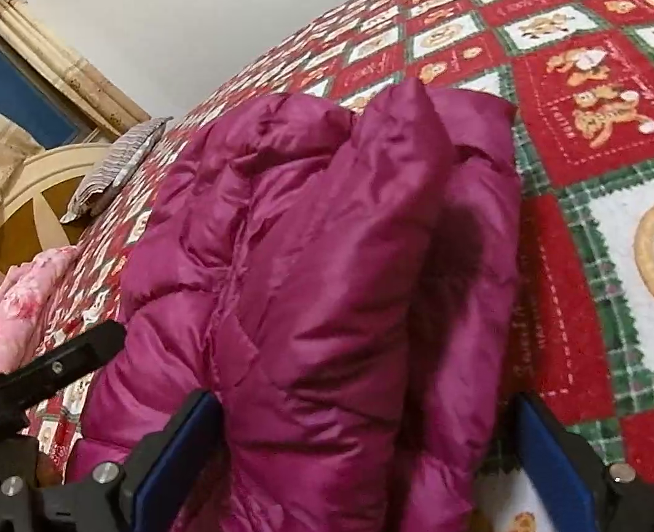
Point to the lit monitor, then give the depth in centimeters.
I can't tell, because I don't see any lit monitor.
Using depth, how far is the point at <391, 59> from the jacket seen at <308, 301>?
37.2 cm.
